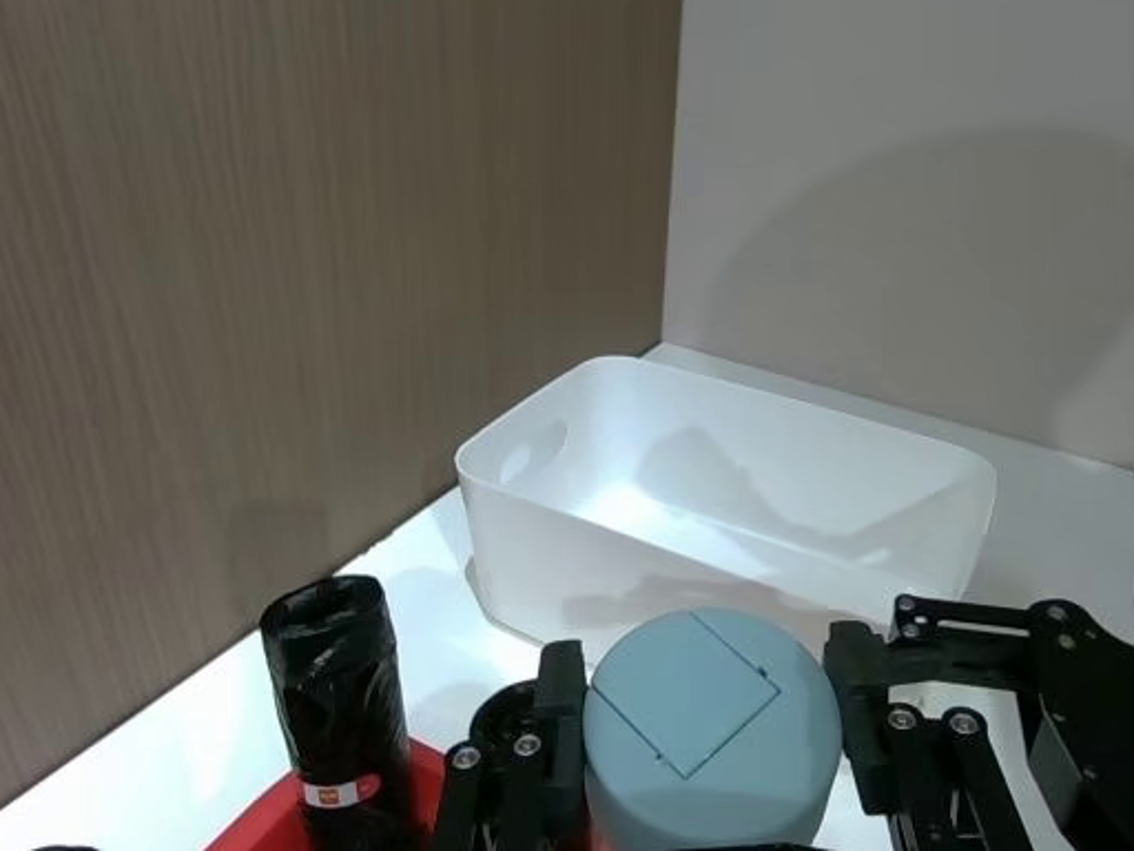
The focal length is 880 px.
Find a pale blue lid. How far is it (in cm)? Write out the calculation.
Position in the image: (709, 730)
Edges: (584, 740), (841, 720)
Size in the image = √((841 − 584)² + (740 − 720)²) = 258 px
True size ≈ 4.9 cm
Distance = focal length × true size / size in the image = 880 × 4.9 / 258 = 16.7 cm
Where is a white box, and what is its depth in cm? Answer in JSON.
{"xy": [714, 504], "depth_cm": 65.9}
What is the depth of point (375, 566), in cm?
59.6
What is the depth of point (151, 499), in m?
0.45
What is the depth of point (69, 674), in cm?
43.5
